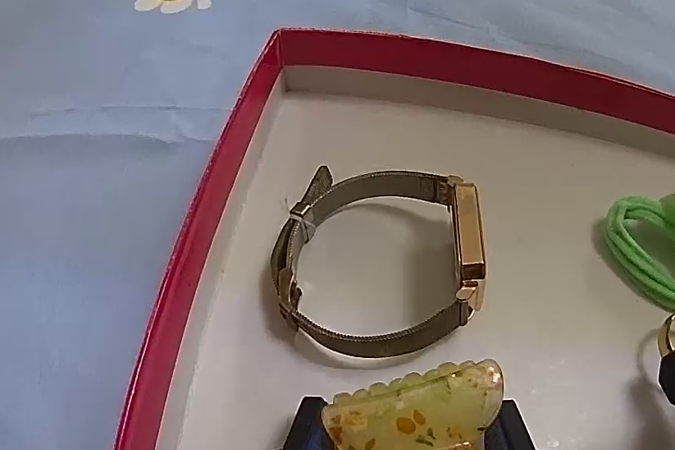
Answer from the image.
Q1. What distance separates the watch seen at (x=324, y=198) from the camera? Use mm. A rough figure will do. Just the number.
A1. 150

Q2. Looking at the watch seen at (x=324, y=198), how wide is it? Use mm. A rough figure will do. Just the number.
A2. 60

